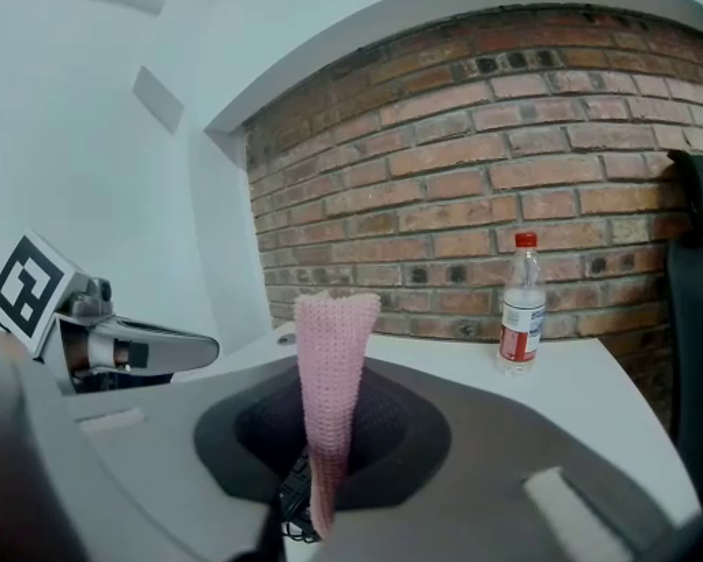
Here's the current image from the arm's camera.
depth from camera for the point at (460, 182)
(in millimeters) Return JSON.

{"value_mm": 348}

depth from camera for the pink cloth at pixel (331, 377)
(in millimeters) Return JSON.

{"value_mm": 74}

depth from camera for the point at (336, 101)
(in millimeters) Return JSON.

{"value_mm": 401}

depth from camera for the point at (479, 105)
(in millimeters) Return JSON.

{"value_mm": 283}

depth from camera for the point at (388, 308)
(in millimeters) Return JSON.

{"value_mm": 487}

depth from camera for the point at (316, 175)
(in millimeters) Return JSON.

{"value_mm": 485}

